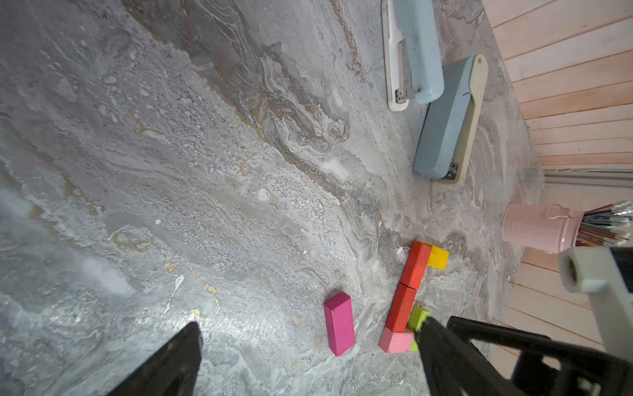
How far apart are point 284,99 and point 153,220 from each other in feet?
0.421

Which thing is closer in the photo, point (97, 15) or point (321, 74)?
point (97, 15)

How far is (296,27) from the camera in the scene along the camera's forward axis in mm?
182

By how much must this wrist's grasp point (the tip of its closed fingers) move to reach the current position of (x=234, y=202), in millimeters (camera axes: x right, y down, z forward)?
(-60, -50, 80)

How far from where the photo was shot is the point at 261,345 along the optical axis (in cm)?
20.7

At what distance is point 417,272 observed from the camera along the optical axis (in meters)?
0.307

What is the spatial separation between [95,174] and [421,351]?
0.629 feet

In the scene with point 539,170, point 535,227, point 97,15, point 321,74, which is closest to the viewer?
point 97,15

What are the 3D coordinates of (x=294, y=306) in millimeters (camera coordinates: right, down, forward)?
(-17, 96, 220)

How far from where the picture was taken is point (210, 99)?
15.6 cm

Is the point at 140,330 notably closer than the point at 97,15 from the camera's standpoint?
No

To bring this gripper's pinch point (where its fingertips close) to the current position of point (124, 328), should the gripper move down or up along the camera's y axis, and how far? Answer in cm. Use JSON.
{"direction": "down", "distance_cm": 2.8}

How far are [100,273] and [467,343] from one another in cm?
25.3

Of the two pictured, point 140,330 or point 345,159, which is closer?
point 140,330

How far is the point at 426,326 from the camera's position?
0.090m

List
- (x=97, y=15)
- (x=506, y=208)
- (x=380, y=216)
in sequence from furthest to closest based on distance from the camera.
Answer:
1. (x=506, y=208)
2. (x=380, y=216)
3. (x=97, y=15)

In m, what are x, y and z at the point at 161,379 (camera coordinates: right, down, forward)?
(-0.046, 0.051, 0.068)

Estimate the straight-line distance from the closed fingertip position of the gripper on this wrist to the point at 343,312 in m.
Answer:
0.160

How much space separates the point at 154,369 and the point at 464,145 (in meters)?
0.348

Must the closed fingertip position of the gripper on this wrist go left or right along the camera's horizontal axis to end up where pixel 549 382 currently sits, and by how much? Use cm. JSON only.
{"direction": "right", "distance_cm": 13.6}

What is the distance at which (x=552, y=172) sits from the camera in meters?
0.624

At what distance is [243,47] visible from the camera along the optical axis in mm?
162

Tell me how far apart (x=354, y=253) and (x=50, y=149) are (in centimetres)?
24.7

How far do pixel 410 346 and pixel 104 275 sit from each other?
0.369 metres

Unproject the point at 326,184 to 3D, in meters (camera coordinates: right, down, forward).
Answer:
(0.015, -0.016, 0.220)

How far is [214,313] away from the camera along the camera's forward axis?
7.03 inches

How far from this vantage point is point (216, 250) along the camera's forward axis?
0.172 metres
